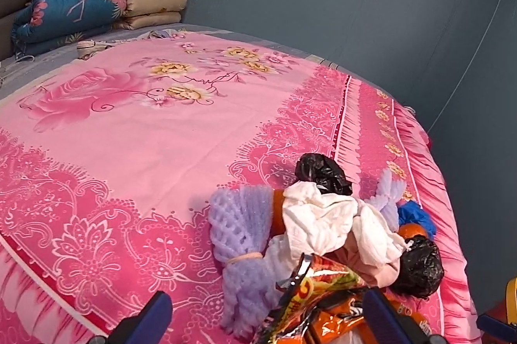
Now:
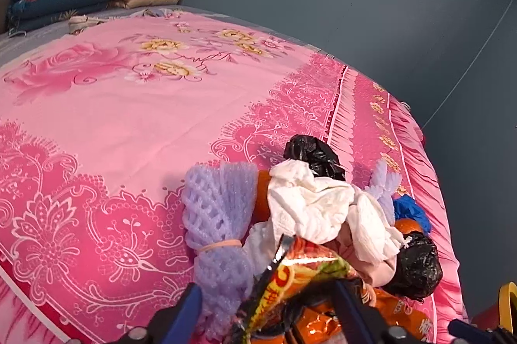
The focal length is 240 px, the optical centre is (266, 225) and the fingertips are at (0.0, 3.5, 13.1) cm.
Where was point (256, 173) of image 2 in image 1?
[271, 193]
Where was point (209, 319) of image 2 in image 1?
[236, 319]
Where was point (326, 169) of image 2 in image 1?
[333, 184]
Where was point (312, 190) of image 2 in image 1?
[320, 206]
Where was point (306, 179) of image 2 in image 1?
[315, 197]
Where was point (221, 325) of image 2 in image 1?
[247, 324]
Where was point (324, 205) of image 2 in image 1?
[331, 218]
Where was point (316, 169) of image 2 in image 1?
[325, 184]
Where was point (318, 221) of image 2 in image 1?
[327, 232]
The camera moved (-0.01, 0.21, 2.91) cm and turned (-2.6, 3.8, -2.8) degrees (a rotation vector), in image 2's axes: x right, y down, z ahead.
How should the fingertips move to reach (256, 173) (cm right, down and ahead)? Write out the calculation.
Same point in image 1: (271, 193)
Lens distortion: small
Corrected for the turn = (271, 193) rotated by (2.6, -3.8, 2.8) degrees = (257, 182)
Parallax in y = 182 - 173 = 9 px, too small to triangulate
Depth ≈ 17.8 cm
Right of the camera = (x - centre x) × depth / focal length = (256 - 266) × 17.8 / 240 = -0.7 cm
Down from the camera = (y - centre y) × depth / focal length = (173 - 225) × 17.8 / 240 = -3.9 cm
Offset = (right, down, depth) - fingertips = (-0.7, -3.9, 17.8) - (0.0, 3.5, 13.1) = (-0.7, -7.4, 4.7) cm
If I closed now, would that point be between the fingertips? no
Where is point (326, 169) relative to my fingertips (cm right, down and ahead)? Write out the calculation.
Same point in image 1: (333, 184)
Lens distortion: small
Corrected for the turn = (333, 184) rotated by (2.6, -3.8, 2.8) degrees = (319, 176)
Parallax in x = 319 - 326 = -7 px, too small to triangulate
Depth ≈ 25.4 cm
Right of the camera ≈ 6.5 cm
Down from the camera ≈ -6.1 cm
Offset = (right, down, depth) - fingertips = (6.5, -6.1, 25.4) - (0.0, 3.5, 13.1) = (6.5, -9.6, 12.3) cm
If I closed now, would that point be between the fingertips? no
